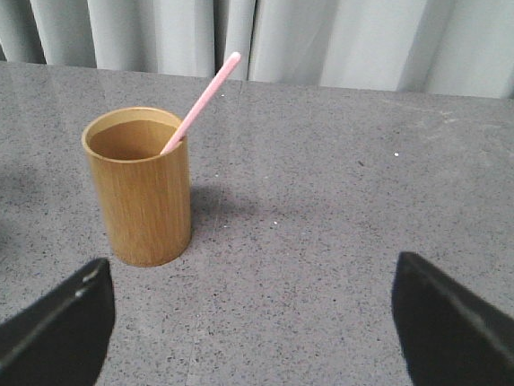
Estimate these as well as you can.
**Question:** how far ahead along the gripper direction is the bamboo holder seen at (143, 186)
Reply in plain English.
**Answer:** The bamboo holder seen at (143, 186) lies ahead of the gripper tips, along the gripper axis, by 22.3cm.

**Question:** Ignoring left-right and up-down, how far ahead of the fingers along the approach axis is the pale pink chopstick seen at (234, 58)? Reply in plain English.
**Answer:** The fingertips would draw level with the pale pink chopstick seen at (234, 58) after a forward move of 20.9cm.

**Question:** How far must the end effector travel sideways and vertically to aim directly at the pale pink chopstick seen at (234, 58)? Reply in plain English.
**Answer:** For a straight-on approach to the pale pink chopstick seen at (234, 58), shift the end effector 1.7cm left and 3.4cm up.

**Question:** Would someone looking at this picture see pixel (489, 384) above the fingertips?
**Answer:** No.

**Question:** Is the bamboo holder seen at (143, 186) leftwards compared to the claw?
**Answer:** yes

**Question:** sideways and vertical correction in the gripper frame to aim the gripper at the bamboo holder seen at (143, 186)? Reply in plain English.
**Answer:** Aligning the claw with the bamboo holder seen at (143, 186) in the tool frame takes 9.1cm left and 6.6cm down.

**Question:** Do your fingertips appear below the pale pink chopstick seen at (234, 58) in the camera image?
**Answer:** Yes.

